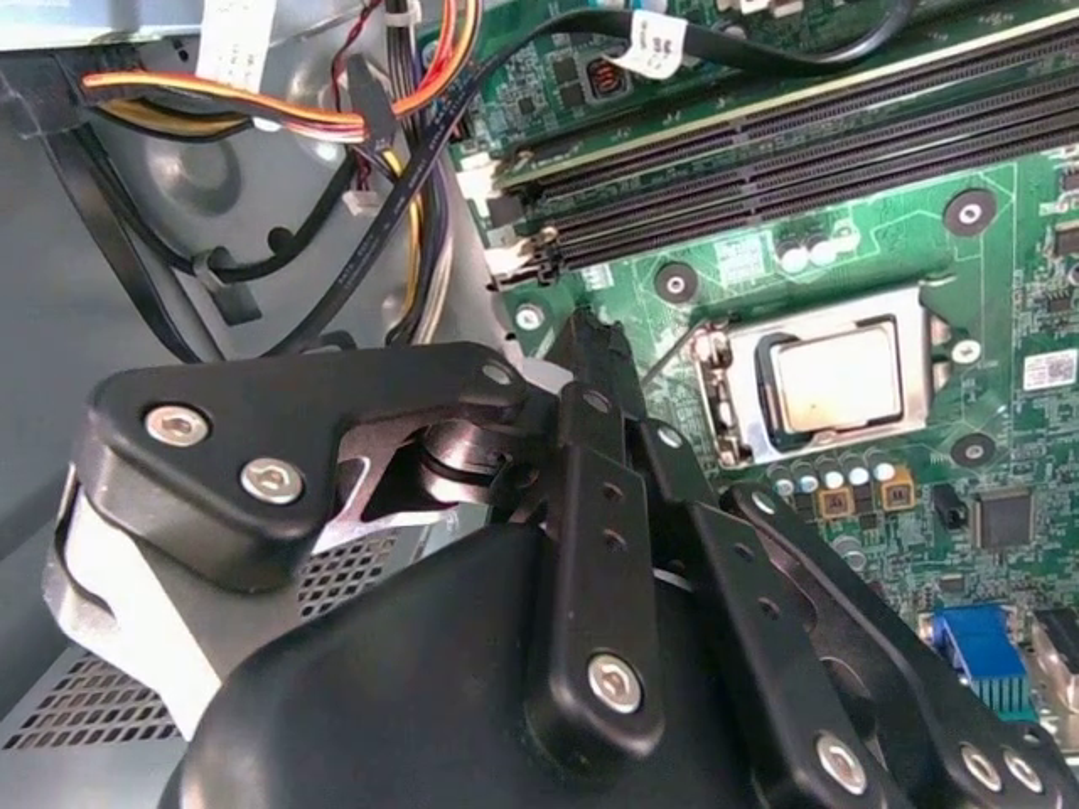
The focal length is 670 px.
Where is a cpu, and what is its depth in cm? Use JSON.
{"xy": [837, 378], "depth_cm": 19.1}
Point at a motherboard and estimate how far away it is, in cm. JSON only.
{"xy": [944, 251], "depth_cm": 17.6}
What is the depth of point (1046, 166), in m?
0.162
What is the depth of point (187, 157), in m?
0.205
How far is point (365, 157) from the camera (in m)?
0.175
